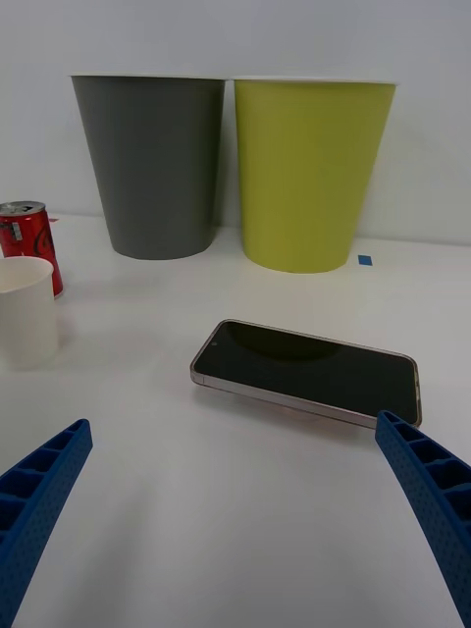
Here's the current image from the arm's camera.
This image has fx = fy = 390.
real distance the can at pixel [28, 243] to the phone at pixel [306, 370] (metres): 0.312
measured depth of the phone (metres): 0.285
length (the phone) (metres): 0.163
